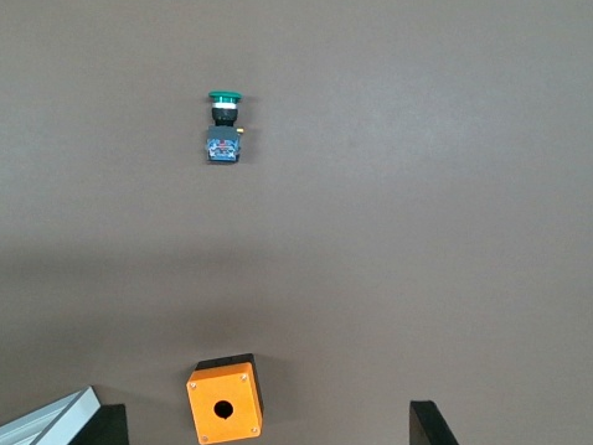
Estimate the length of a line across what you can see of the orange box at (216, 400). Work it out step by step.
Actual size ~ 7.8 cm
Edges: (192, 405), (259, 394)
Apparent size = sqrt((259 - 192)**2 + (405 - 394)**2) = 68 px
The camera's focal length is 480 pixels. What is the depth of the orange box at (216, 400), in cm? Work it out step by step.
Distance from the camera = focal length * actual size / apparent size = 480 * 7.8 / 68 = 55.1 cm
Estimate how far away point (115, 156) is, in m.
0.574
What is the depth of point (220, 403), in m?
0.558
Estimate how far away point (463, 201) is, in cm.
58.0
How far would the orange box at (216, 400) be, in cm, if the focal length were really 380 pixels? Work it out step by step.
Distance from the camera = focal length * actual size / apparent size = 380 * 7.8 / 68 = 43.6 cm
